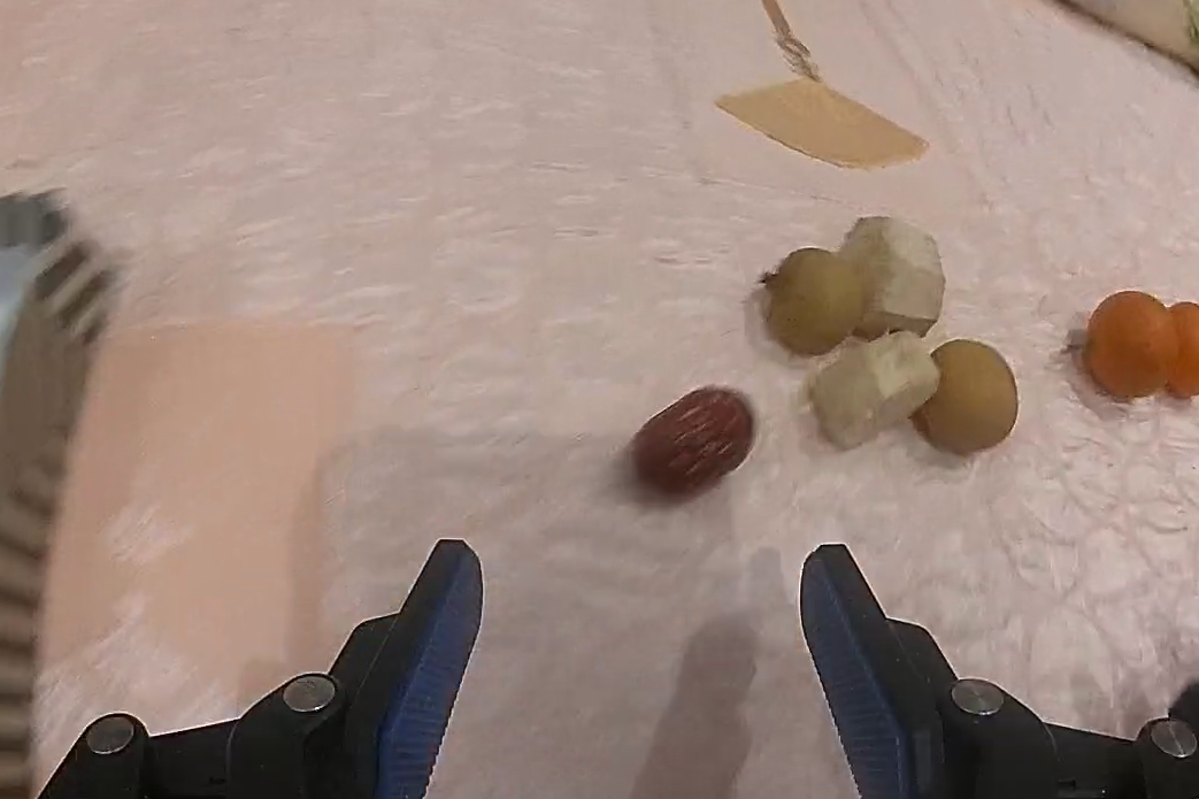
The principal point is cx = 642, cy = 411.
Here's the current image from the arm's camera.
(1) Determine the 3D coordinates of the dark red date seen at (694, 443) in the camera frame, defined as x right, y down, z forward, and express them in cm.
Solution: (1.2, 1.1, 14.5)
